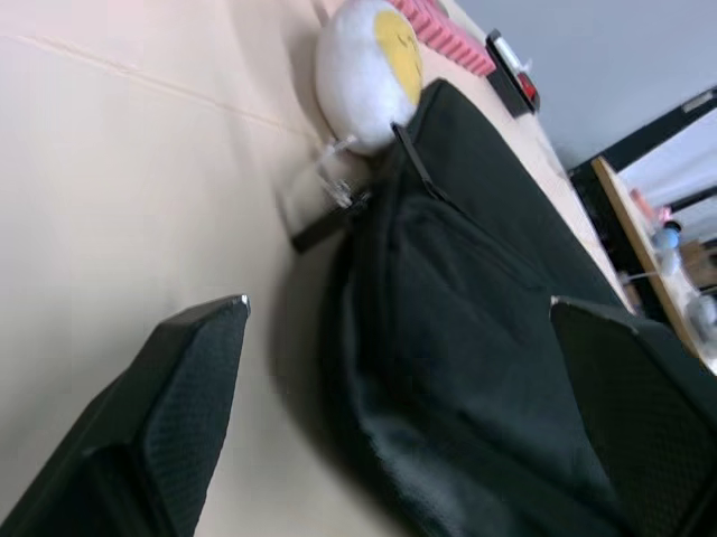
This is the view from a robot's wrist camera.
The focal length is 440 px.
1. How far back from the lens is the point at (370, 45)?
204 millimeters.
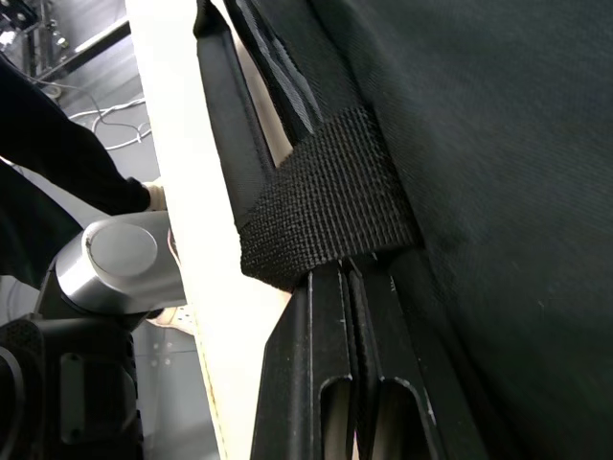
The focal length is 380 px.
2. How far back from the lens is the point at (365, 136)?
85 millimeters.
